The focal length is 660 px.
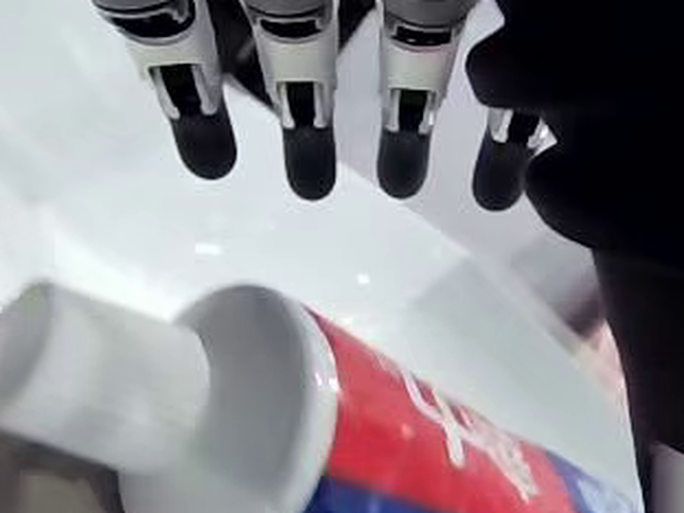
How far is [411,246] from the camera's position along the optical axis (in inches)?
20.51

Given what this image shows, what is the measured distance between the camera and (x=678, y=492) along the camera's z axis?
0.165 ft

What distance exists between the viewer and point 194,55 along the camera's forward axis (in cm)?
13.3

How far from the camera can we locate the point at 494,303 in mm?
548

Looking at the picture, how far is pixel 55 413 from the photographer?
2.63 inches

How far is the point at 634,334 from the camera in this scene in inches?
1.97

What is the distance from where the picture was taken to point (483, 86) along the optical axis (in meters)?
0.068

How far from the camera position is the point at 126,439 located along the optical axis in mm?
71
